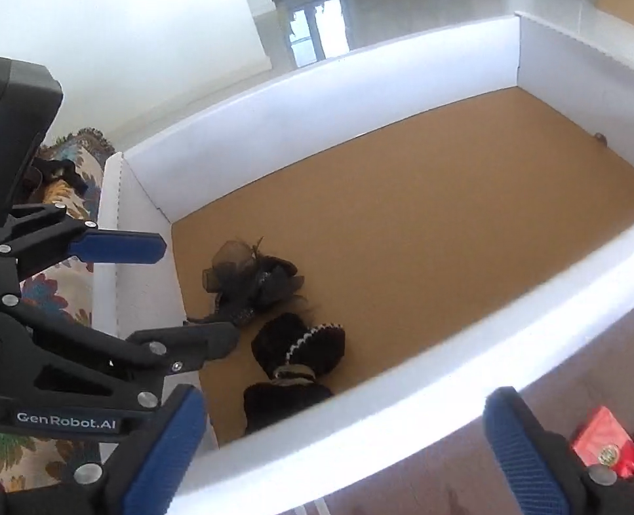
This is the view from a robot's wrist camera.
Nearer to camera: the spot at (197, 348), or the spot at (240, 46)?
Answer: the spot at (197, 348)
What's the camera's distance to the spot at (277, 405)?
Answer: approx. 233 mm
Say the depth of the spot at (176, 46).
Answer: approx. 1678 mm
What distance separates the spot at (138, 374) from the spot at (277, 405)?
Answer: approx. 124 mm
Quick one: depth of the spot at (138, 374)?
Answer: approx. 126 mm
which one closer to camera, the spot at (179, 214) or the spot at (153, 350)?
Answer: the spot at (153, 350)
